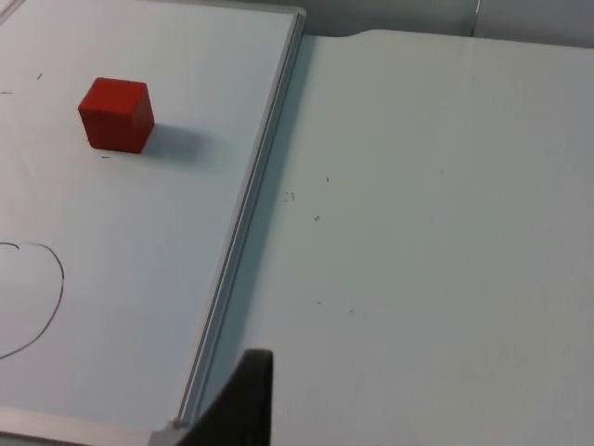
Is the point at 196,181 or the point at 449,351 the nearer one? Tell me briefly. The point at 449,351, it seems.
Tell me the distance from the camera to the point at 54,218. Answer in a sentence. That's 51 centimeters.
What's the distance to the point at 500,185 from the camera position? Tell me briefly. Close to 54 centimeters.
